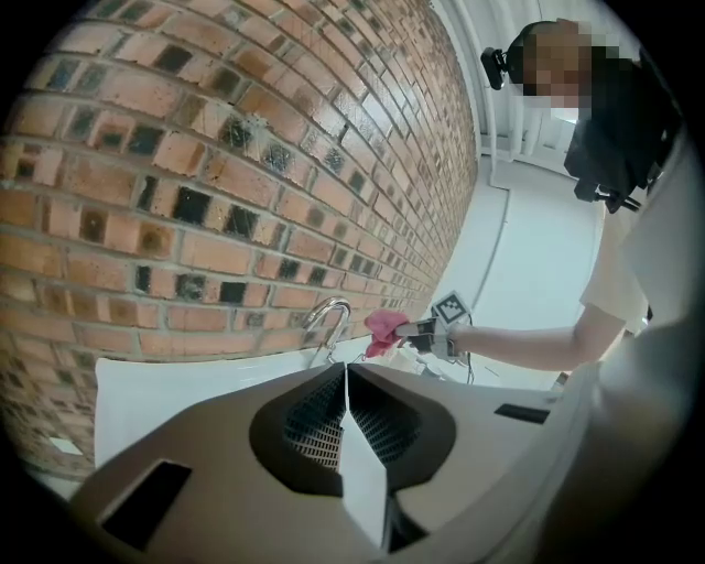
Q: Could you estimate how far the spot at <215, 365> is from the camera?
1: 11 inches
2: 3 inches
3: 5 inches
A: 1
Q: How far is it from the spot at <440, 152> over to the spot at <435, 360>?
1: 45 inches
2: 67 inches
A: 1
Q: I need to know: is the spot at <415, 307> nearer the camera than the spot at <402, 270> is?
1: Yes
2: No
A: 2
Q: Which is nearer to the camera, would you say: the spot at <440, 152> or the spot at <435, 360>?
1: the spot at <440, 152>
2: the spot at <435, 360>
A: 1
